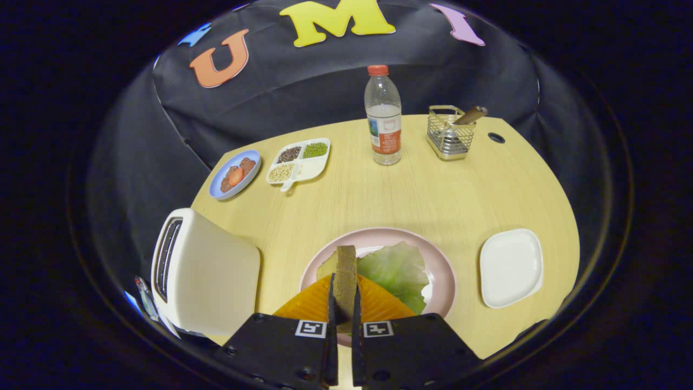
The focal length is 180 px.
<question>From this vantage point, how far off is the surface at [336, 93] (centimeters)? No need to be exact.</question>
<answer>55 centimeters</answer>
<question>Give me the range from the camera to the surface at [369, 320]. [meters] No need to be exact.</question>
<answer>0.07 meters</answer>
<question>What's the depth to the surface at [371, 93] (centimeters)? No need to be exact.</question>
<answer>24 centimeters</answer>
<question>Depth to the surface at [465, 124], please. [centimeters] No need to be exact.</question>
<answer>24 centimeters</answer>
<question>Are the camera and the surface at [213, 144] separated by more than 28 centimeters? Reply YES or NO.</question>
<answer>YES</answer>
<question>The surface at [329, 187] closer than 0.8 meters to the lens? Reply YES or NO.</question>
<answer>YES</answer>
